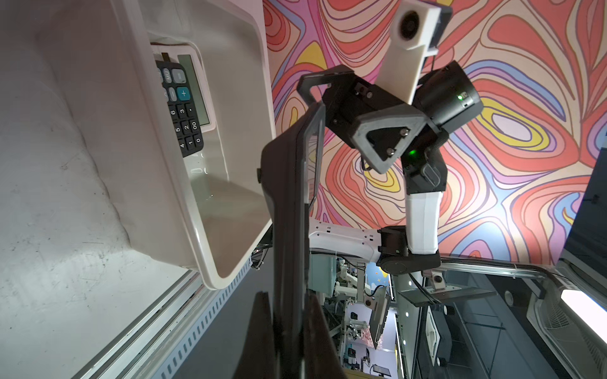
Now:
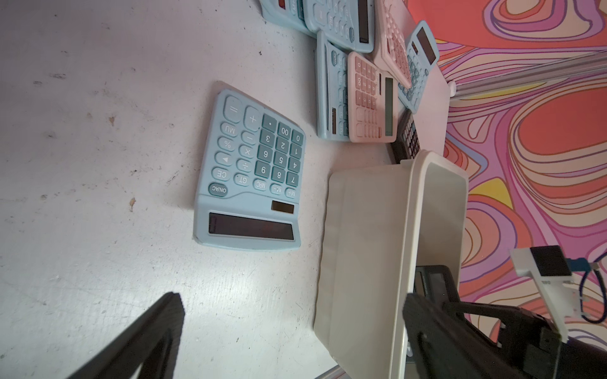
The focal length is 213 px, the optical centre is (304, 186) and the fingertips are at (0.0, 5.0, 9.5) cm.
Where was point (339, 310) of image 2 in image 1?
[139, 218]
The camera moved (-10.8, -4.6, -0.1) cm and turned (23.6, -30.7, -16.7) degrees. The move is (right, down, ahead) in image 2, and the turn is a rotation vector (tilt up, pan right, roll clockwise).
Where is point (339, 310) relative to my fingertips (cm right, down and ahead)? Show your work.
Match in image 1: (139, 218)
Lens distortion: small
Without the rotation = (139, 218) rotated by (-23.6, 30.7, 16.7) degrees = (256, 270)
Parallax in x = 256 - 339 = -83 px
Pixels from centre = 256 - 304 = -48 px
Depth = (focal length · move right - pixels from centre · move ahead) / parallax = (213 · (-10.8) - (-48) · (-0.1)) / (-83) = (-2300.4 - 4.8) / (-83) = -2305.2 / (-83) = 27.8 cm
Right of the camera ≈ 4.5 cm
Down from the camera ≈ 15.2 cm
Offset = (right, down, depth) - fingertips = (4.5, 15.2, 27.8) - (0.0, 5.0, 9.5) = (4.5, 10.2, 18.3) cm
Between the fingers? no
